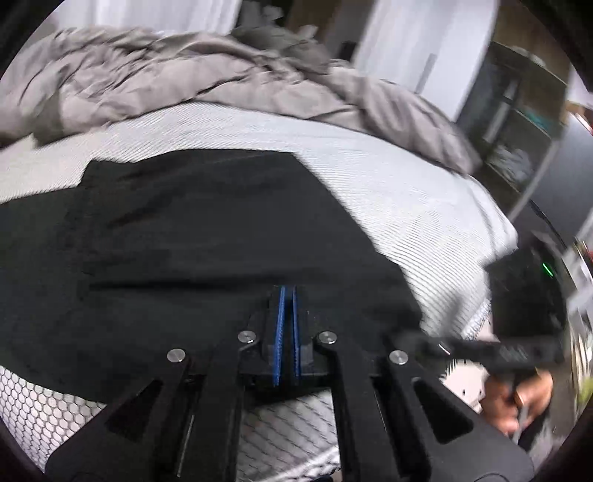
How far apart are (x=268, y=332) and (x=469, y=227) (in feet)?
1.93

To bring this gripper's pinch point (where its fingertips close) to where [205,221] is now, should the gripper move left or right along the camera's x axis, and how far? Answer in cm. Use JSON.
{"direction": "left", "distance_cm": 7.3}

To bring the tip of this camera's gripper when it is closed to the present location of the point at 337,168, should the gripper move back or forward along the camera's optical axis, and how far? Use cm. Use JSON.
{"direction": "forward", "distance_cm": 28.4}

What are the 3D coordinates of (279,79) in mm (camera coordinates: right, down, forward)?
(-32, -520, 642)

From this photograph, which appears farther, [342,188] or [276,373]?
[342,188]

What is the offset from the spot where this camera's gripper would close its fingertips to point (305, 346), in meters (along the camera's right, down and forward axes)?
(0.006, 0.004, -0.058)

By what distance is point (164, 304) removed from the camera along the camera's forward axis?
0.13 metres

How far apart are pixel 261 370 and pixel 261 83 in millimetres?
777

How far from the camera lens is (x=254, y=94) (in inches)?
23.96

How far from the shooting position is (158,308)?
127 mm

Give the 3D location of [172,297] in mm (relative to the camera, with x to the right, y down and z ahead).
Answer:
(-76, 41, 132)

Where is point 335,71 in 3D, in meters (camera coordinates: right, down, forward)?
(0.171, -0.602, 0.672)

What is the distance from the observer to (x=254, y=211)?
0.21 meters

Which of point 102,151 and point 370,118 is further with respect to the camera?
point 370,118

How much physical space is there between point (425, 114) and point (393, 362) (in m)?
0.90

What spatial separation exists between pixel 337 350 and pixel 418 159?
2.669 feet

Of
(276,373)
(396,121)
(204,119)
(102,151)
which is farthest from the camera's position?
(396,121)

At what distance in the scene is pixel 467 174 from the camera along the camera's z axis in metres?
0.79

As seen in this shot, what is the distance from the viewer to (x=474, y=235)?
0.42 m

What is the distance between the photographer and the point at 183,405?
4.6cm

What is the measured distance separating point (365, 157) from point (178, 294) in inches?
20.71

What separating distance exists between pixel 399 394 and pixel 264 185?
0.749 ft

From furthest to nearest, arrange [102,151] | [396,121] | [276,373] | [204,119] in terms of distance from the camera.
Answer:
[396,121]
[204,119]
[102,151]
[276,373]

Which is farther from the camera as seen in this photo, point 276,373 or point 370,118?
point 370,118

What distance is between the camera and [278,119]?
1.946 feet

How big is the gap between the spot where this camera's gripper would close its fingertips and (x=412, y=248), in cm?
24.3

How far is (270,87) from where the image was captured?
2.036 ft
